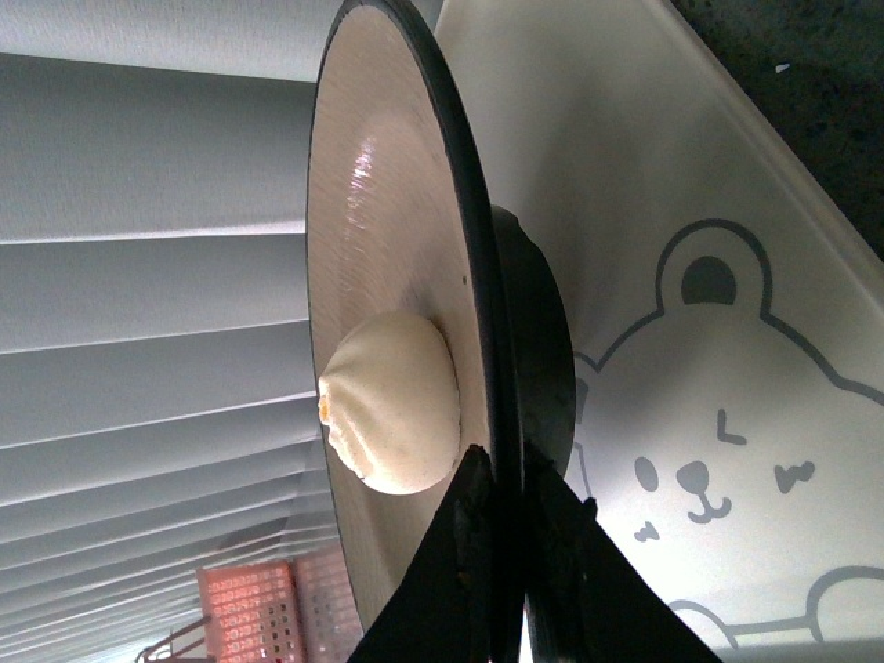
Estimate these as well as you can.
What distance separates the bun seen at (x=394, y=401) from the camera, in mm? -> Around 156 mm
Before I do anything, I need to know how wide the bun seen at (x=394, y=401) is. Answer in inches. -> Around 1.7 in
